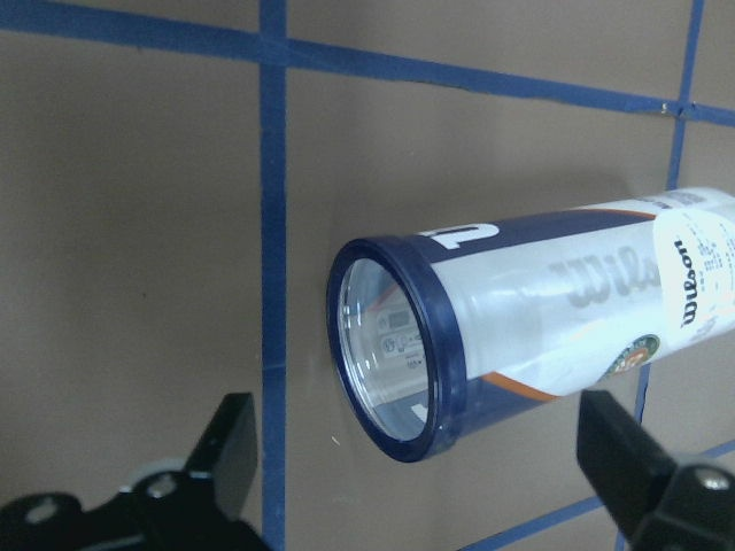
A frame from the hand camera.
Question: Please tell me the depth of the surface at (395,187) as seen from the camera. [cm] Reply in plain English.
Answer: The z-distance from the camera to the surface at (395,187) is 22.5 cm.

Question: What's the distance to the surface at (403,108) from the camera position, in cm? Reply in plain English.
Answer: Relative to the camera, the surface at (403,108) sits at a depth of 22.0 cm.

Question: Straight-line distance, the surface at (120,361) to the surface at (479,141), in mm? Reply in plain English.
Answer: The vector from the surface at (120,361) to the surface at (479,141) has a length of 171 mm.

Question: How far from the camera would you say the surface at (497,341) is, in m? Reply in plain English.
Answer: The surface at (497,341) is at a depth of 0.165 m.

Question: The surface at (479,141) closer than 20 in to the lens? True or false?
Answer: True

